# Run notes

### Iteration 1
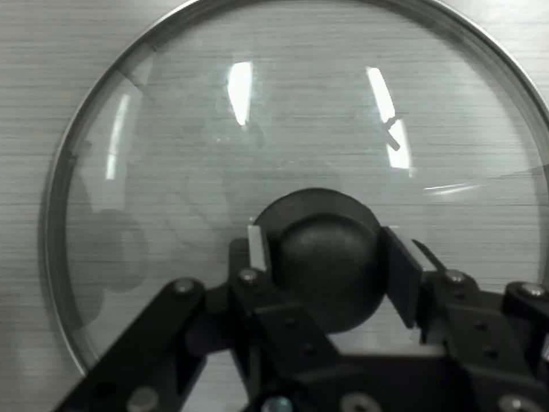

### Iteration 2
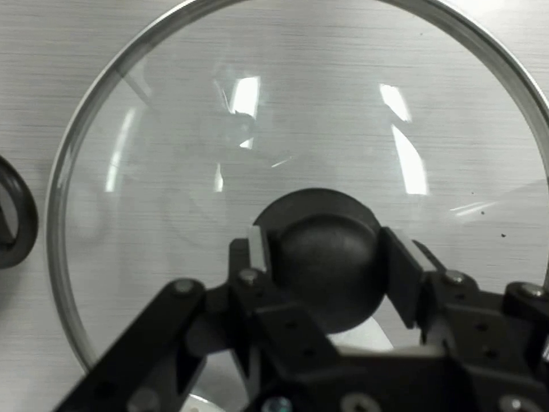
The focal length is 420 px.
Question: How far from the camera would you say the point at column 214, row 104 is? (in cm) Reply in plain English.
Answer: It's roughly 35.2 centimeters from the lens.

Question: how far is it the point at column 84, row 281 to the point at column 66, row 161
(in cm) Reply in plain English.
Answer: About 21.3 centimeters apart.

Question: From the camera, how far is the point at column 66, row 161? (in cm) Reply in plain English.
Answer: Roughly 19.8 centimeters from the viewpoint.

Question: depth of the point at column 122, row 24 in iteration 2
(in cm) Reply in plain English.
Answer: I'd estimate 32.6 centimeters.

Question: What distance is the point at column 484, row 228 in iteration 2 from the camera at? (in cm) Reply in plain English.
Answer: Its depth is about 40.8 centimeters.

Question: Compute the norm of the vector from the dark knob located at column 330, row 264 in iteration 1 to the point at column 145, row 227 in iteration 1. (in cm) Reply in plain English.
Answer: Straight line: 9.9 centimeters.

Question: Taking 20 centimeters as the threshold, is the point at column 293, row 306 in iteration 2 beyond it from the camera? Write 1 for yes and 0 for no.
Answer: 0

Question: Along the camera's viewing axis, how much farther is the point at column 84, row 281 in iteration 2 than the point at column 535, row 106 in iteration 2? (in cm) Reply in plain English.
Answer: by 17.3 centimeters

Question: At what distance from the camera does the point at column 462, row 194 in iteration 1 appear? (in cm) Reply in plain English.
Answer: 21.4 centimeters, roughly.

